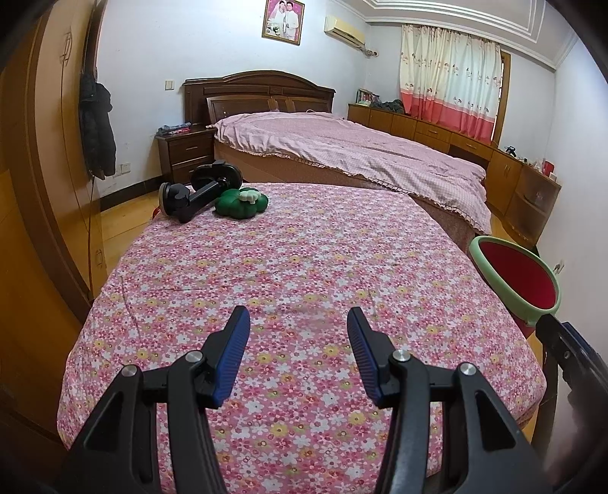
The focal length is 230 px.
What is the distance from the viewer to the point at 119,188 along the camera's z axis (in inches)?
59.45

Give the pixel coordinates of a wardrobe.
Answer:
[34, 190]

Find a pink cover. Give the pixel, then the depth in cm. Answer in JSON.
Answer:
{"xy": [342, 152], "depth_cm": 113.4}

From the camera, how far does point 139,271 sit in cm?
25.7

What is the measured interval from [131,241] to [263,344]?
145.3 centimetres

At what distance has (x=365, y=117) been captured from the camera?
10.108 feet

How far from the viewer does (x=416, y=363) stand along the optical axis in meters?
0.070

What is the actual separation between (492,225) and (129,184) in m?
3.594

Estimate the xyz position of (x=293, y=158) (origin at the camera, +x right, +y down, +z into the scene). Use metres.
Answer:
(-0.042, -0.507, 1.209)

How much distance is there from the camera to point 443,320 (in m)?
0.234

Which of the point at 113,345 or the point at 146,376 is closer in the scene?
the point at 146,376

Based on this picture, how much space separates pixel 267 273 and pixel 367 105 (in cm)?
376.5

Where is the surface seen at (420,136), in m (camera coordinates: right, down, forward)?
(1.647, -1.587, 2.635)

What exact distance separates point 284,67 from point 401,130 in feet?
5.973

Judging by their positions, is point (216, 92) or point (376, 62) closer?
point (216, 92)

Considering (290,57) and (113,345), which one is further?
(290,57)

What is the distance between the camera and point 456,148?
7.753 feet

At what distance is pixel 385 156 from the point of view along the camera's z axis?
1.231 m

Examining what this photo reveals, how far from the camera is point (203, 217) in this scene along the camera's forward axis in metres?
0.382

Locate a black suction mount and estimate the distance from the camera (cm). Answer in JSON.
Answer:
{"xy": [194, 194], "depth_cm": 36.8}
